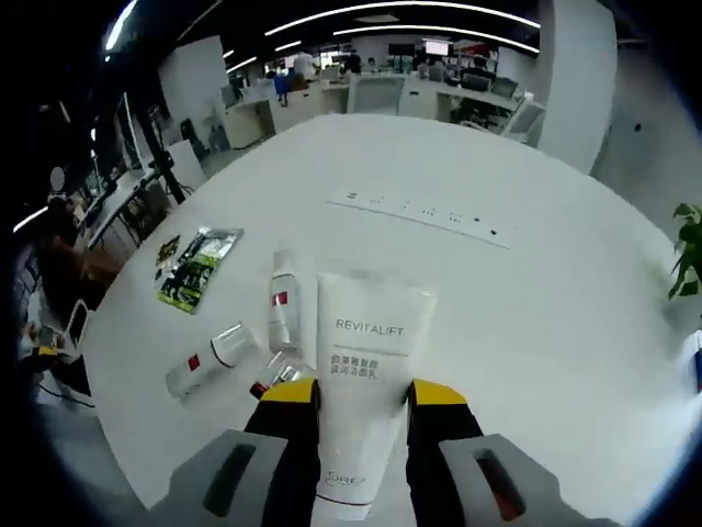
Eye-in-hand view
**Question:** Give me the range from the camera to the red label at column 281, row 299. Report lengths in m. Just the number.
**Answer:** 0.219

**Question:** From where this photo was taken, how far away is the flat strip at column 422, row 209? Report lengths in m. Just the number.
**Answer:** 0.340

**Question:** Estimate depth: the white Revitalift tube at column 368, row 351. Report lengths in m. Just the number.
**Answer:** 0.103

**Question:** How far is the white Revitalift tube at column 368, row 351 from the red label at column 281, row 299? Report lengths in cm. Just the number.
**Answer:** 14.4

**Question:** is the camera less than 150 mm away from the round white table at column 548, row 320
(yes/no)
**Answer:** no

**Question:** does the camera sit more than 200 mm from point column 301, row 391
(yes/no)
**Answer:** no

